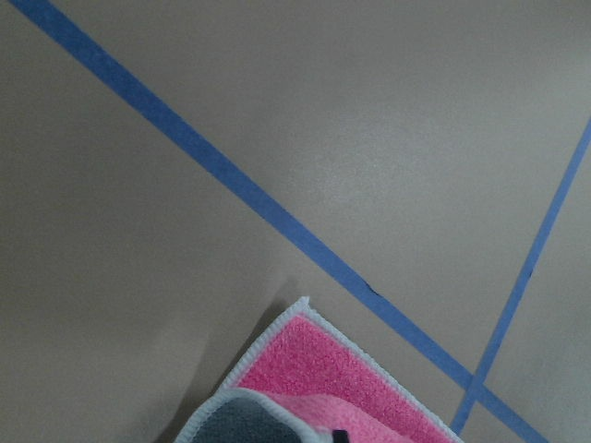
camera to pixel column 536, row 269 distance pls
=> 0.284 meters
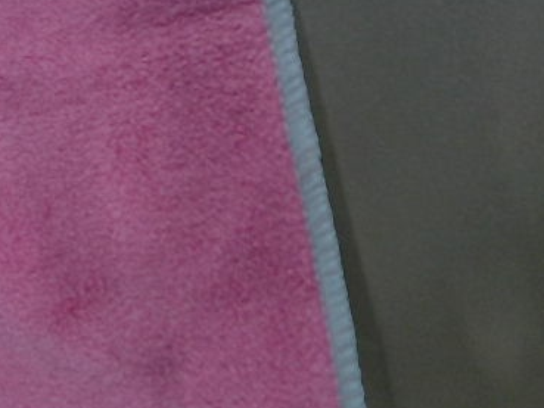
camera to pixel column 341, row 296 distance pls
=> 0.153 meters
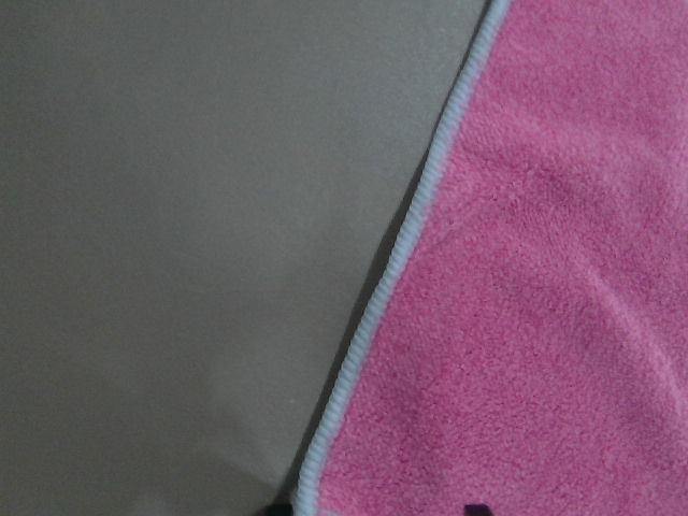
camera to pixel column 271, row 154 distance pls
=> 0.149 meters
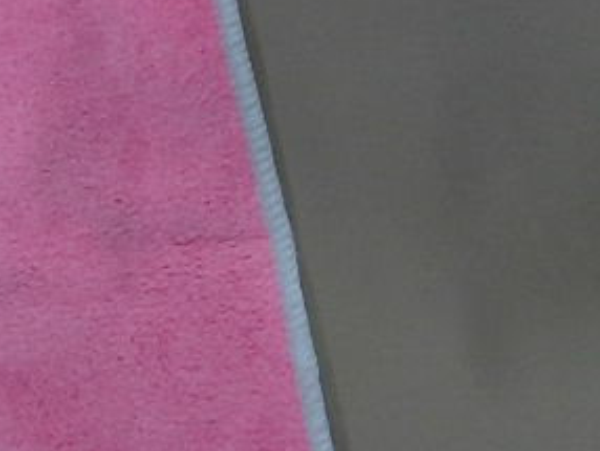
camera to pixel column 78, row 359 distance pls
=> 0.287 meters
